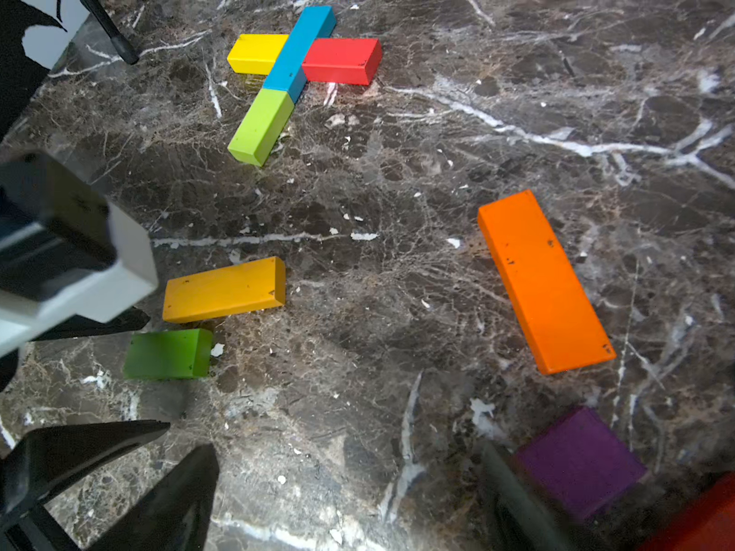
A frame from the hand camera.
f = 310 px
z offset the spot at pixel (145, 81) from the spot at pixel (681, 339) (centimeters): 18.8
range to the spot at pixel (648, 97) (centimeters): 19.7
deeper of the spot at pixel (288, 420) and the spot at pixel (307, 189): spot at pixel (307, 189)
